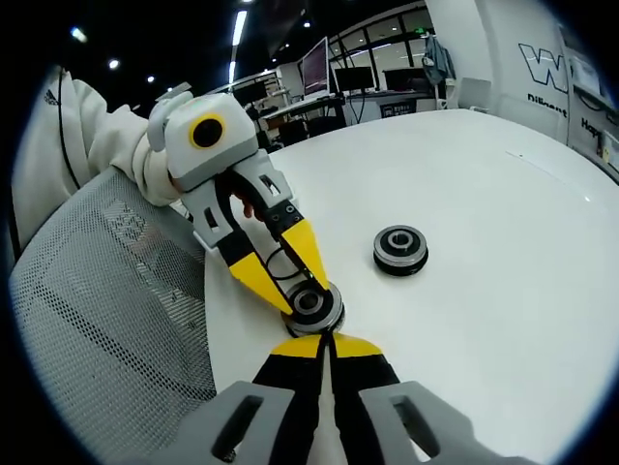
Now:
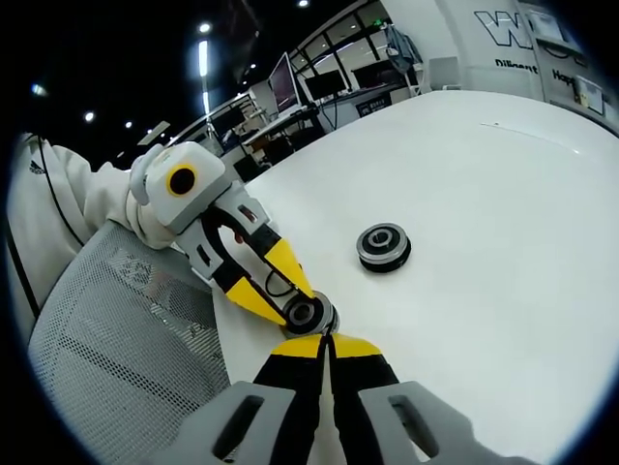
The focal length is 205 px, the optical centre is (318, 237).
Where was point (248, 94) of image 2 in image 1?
[274, 72]
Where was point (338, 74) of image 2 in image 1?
[369, 71]
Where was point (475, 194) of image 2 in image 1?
[493, 218]
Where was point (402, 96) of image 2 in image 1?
[428, 106]
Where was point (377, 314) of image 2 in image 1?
[386, 316]
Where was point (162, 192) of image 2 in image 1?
[183, 139]
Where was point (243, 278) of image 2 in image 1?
[252, 253]
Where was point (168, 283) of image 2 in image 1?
[159, 243]
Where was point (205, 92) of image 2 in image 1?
[233, 61]
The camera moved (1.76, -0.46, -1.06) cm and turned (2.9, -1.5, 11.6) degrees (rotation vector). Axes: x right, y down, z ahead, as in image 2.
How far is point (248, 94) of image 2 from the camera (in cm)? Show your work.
Same point in image 1: (274, 72)
Lens distortion: too large to triangulate
Estimated depth ≈ 441.9 cm
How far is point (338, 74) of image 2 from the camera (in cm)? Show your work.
Same point in image 1: (369, 71)
Lens distortion: too large to triangulate
Estimated depth ≈ 211.6 cm
